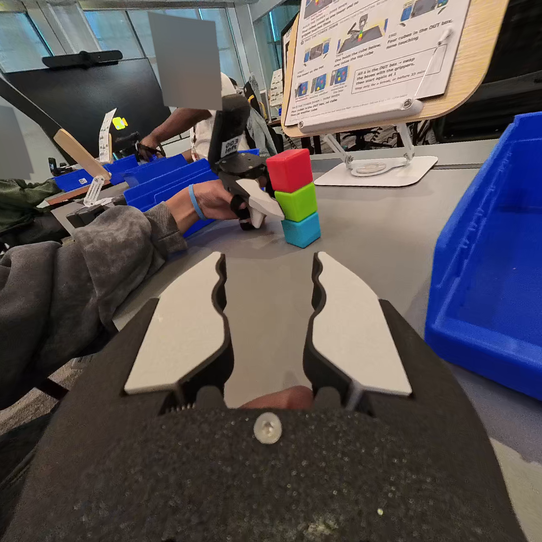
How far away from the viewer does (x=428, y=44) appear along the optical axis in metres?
0.32

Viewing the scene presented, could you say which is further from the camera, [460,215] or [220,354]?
[460,215]

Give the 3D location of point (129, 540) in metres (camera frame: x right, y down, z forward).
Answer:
(-0.022, 0.043, 0.036)

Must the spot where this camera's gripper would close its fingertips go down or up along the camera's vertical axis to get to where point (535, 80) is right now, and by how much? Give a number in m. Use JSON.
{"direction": "up", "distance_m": 0.933}

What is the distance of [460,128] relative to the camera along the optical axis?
4.601 feet

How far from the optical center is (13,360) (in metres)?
0.27

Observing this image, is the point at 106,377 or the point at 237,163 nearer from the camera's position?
the point at 106,377

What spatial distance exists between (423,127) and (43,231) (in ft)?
10.10

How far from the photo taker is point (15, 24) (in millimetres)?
3207

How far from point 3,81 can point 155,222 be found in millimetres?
1084

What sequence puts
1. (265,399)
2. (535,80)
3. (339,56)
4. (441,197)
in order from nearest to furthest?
(265,399)
(441,197)
(339,56)
(535,80)

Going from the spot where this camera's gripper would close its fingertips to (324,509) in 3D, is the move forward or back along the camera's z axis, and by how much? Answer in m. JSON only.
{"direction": "back", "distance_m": 0.104}

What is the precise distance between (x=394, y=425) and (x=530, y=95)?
194.9cm

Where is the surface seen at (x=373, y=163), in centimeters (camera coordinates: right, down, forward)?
(23.7, -24.6, 52.3)

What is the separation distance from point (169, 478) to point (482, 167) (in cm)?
25.4

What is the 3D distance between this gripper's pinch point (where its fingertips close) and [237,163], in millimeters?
267

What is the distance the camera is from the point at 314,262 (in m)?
0.12

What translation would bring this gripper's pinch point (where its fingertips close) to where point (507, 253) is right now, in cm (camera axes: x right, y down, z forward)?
(24.2, -0.8, 8.8)

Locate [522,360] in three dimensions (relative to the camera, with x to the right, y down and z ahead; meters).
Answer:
(0.125, 0.044, 0.112)

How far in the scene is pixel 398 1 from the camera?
335 millimetres

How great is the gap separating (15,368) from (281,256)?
36.0cm

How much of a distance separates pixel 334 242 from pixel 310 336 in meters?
0.28

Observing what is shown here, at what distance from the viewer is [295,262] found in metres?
0.32

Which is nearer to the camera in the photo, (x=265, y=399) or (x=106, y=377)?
(x=106, y=377)

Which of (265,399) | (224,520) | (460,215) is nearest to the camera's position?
(224,520)

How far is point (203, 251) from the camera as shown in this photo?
1.373 feet

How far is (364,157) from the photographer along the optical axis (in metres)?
0.62
